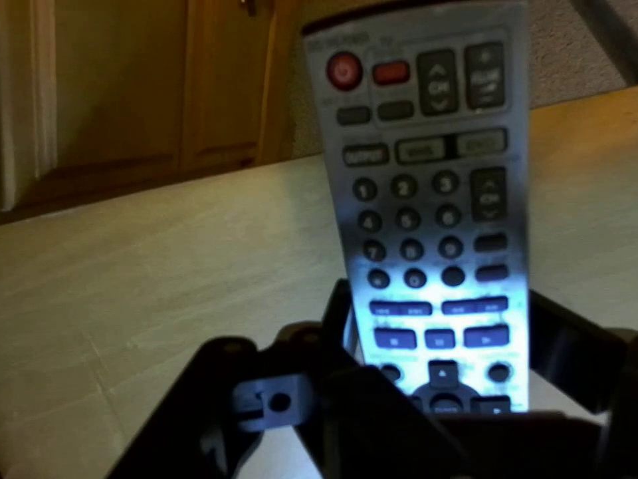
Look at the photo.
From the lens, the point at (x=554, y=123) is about 0.169 m away.
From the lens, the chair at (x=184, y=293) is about 0.212 m away.
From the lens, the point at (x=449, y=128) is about 0.112 m away.
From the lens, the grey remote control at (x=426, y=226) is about 0.125 m away.
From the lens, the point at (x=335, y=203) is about 0.128 m away.
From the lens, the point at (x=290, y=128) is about 0.595 m away.
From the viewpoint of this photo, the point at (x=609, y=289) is 0.178 m away.
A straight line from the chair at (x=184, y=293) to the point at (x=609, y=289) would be 0.170 m long.
